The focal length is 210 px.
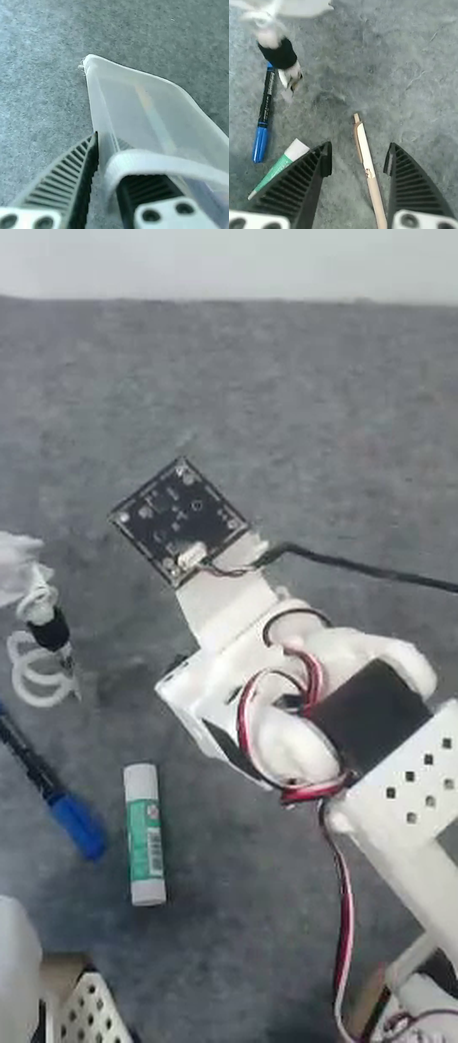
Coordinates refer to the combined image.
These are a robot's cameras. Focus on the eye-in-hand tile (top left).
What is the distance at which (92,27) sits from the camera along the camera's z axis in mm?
283

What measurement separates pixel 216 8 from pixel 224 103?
13.7cm

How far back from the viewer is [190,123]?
25.6 cm

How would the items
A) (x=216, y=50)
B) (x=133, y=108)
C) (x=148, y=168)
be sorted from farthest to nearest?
(x=216, y=50), (x=133, y=108), (x=148, y=168)

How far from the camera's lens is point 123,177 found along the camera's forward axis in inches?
3.89

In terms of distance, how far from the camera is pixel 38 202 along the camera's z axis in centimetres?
8.2

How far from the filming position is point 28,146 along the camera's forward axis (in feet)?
0.852

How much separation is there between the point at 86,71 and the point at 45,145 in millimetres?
102

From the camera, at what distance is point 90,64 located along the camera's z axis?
267 millimetres

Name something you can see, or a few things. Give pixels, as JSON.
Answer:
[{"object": "translucent pouch", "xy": [160, 124]}]

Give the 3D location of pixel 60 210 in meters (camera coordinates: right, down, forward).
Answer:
(-0.020, 0.035, 0.079)

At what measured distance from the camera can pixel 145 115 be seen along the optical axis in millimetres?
237

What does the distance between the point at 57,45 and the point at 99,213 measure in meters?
0.213

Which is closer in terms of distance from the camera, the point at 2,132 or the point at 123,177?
the point at 123,177

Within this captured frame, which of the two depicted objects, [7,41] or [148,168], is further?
[7,41]

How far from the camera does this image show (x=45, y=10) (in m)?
0.281

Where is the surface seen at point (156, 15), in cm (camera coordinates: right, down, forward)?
(5.8, -13.4, 29.4)

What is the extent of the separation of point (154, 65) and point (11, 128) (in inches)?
7.65
